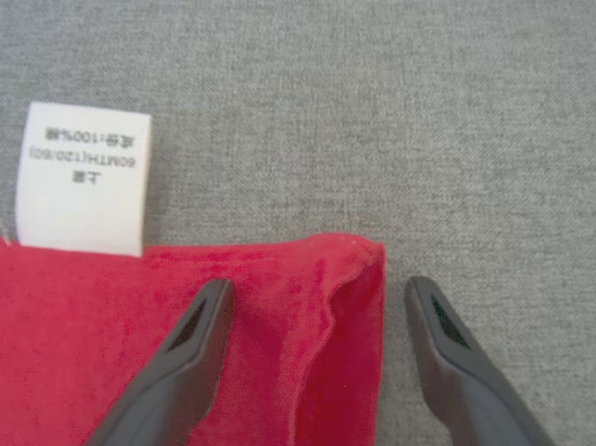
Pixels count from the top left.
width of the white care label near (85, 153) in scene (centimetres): 2.9
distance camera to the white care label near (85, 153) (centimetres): 9.8
